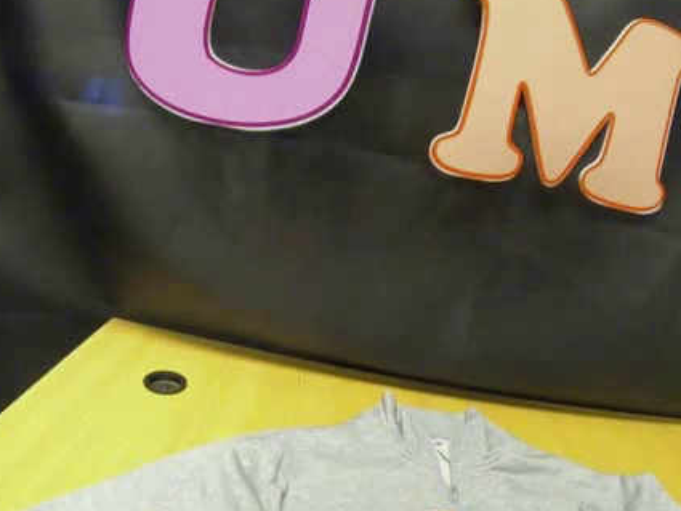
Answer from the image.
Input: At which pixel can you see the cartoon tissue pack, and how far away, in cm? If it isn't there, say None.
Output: None
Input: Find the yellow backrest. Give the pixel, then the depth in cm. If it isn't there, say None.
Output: None
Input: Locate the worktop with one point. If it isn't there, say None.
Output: column 40, row 441
